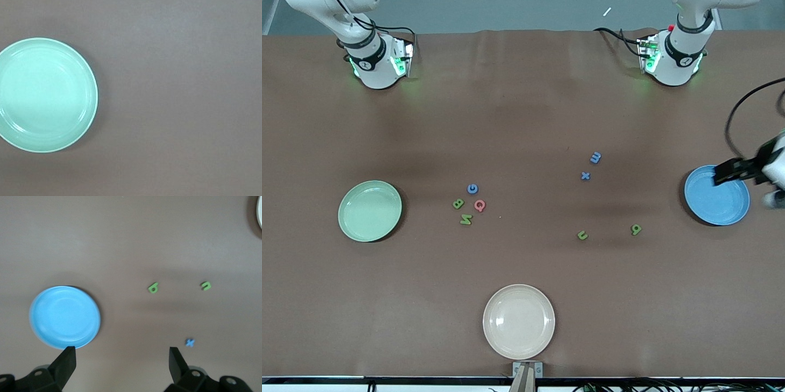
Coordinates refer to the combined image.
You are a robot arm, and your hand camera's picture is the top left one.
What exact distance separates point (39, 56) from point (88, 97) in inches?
4.36

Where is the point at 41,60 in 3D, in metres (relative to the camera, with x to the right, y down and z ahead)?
(-0.157, -0.065, 0.596)

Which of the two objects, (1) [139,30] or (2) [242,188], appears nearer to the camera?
(1) [139,30]

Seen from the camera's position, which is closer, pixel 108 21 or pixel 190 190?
pixel 108 21

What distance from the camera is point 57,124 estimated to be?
60.9cm

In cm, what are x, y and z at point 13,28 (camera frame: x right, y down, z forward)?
(-20.6, -12.1, 59.2)

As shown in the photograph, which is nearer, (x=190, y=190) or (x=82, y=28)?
(x=82, y=28)

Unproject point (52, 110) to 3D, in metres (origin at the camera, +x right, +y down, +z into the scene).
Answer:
(-0.140, 0.022, 0.606)

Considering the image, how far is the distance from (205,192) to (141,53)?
0.283 meters

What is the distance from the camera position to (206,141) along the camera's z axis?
63.4 centimetres

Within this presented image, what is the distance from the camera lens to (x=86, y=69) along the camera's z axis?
58.7cm

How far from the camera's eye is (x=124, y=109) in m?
0.619

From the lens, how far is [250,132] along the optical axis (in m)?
0.638

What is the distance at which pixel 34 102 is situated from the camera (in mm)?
602

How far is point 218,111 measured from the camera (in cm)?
63.0

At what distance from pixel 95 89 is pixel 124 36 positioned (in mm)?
104

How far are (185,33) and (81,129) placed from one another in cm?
24.8

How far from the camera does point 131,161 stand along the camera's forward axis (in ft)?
2.065

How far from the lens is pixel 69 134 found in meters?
0.604

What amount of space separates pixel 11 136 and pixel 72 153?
0.113 meters

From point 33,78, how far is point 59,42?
8.1 centimetres
